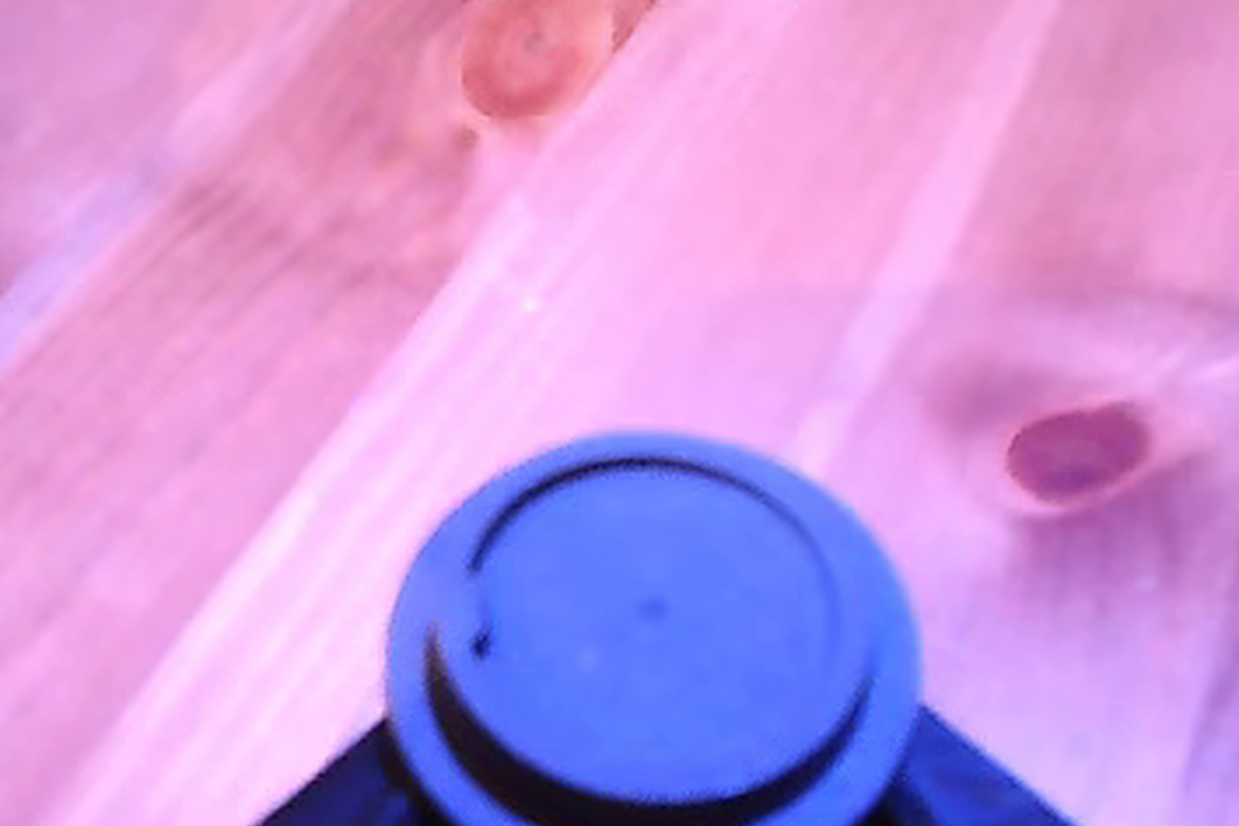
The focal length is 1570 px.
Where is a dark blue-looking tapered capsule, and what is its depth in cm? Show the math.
Location: (656, 673)
Edge pixels: (390, 668), (918, 668)
Span in pixels = 918 - 390 = 528 px
Real span: about 3.4 cm
Depth = focal length * real span / span in pixels = 1570 * 3.4 / 528 = 10.1 cm
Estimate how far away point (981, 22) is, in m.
0.222
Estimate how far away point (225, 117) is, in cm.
21.0
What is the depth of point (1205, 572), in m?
0.161
